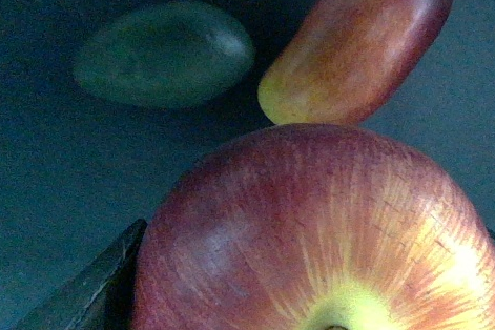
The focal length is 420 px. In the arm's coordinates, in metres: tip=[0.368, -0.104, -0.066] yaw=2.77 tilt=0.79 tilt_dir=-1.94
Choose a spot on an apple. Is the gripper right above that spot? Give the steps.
Apple: pixel (306, 190)
Spot straight below the gripper: (307, 236)
Gap right in the image ≈ -0.003 m
Gap up in the image ≈ 0.006 m
Image right, in the arm's axes = (cos(yaw), sin(yaw)) = (cos(2.77), sin(2.77)) = (-0.932, 0.363)
Image up, in the arm's axes = (-sin(yaw), cos(yaw)) = (-0.363, -0.932)
Move = gap right × image right + gap up × image up = -0.003 × (-0.932, 0.363) + 0.006 × (-0.363, -0.932) = (0.001, -0.007) m
New position = tip + move = (0.368, -0.104) + (0.001, -0.007) = (0.369, -0.111) m
Distance to move = √(0.001² + (-0.007)²) = 0.007 m
Lined up (within 0.02 m)? 0.007 < 0.02, so yes
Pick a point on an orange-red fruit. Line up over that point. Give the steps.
Orange-red fruit: pixel (358, 43)
Spot straight below the gripper: (307, 236)
Gap right in the image ≈ 0.034 m
Gap up in the image ≈ 0.098 m
Image right, in the arm's axes = (cos(yaw), sin(yaw)) = (cos(2.77), sin(2.77)) = (-0.932, 0.363)
Image up, in the arm's axes = (-sin(yaw), cos(yaw)) = (-0.363, -0.932)
Move = gap right × image right + gap up × image up = 0.034 × (-0.932, 0.363) + 0.098 × (-0.363, -0.932) = (-0.067, -0.079) m
New position = tip + move = (0.368, -0.104) + (-0.067, -0.079) = (0.301, -0.183) m
Distance to move = √((-0.067)² + (-0.079)²) = 0.104 m
Lined up already (within 0.02 m)? 0.104 ≥ 0.02, so no
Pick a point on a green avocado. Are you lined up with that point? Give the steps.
Green avocado: pixel (164, 55)
Spot straight below the gripper: (307, 236)
Gap right in the image ≈ -0.065 m
Gap up in the image ≈ 0.094 m
Image right, in the arm's axes = (cos(yaw), sin(yaw)) = (cos(2.77), sin(2.77)) = (-0.932, 0.363)
Image up, in the arm's axes = (-sin(yaw), cos(yaw)) = (-0.363, -0.932)
Move = gap right × image right + gap up × image up = -0.065 × (-0.932, 0.363) + 0.094 × (-0.363, -0.932) = (0.026, -0.111) m
New position = tip + move = (0.368, -0.104) + (0.026, -0.111) = (0.394, -0.215) m
Distance to move = √(0.026² + (-0.111)²) = 0.114 m
Lined up (within 0.02 m)? 0.114 ≥ 0.02, so no
